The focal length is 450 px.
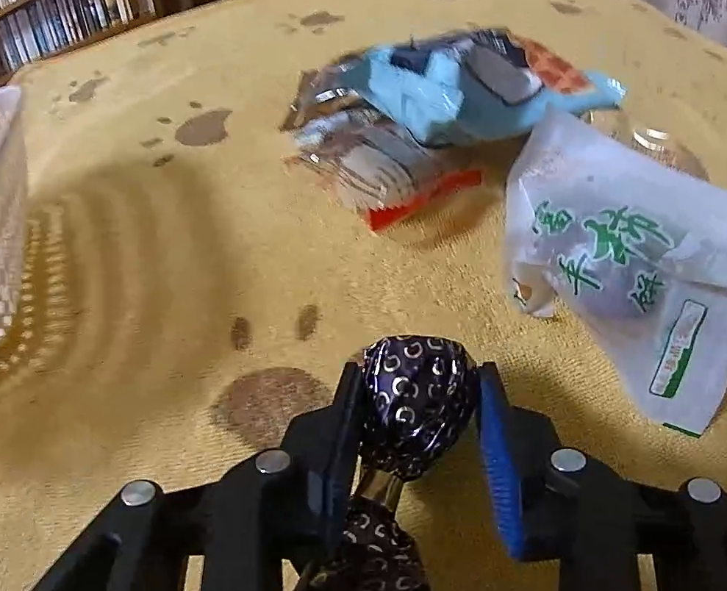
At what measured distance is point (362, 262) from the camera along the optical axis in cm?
17.5

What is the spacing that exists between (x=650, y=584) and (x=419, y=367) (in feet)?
0.31

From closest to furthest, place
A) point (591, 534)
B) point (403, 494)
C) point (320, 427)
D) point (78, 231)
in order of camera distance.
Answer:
point (591, 534) < point (320, 427) < point (403, 494) < point (78, 231)

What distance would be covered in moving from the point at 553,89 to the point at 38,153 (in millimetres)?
332

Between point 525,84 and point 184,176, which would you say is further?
point 184,176

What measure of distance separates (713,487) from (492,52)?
0.560 feet

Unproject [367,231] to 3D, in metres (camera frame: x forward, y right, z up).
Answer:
(0.185, 0.002, 0.026)

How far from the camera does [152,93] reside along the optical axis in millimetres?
289

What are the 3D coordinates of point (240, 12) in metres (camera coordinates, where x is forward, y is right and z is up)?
(0.401, -0.140, 0.295)

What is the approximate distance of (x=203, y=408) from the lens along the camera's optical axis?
0.14 meters

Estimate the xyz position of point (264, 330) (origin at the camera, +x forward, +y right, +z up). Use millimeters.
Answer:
(160, -36, -13)

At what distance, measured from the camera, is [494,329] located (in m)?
0.15

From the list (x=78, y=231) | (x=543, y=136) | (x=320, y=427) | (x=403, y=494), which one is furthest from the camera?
(x=78, y=231)

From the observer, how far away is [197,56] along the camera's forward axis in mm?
327

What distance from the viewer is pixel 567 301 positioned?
128mm

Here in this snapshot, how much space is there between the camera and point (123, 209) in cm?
20.8

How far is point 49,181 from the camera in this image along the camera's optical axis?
23.1 cm

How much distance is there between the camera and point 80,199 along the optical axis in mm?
217

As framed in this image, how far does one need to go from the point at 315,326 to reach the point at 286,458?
3.17 inches

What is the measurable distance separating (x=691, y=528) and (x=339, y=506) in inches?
2.42

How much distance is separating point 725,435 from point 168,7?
1.73 m

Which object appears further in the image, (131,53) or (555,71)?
(131,53)

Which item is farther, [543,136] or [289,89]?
[289,89]
